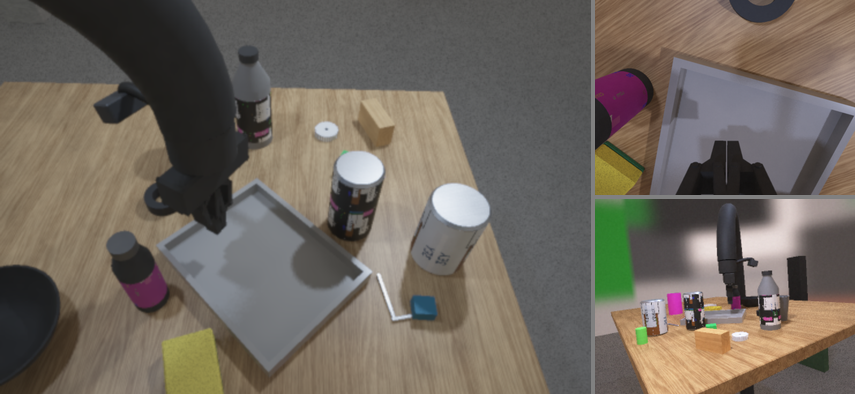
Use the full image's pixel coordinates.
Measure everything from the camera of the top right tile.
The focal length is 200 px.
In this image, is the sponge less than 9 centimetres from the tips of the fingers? no
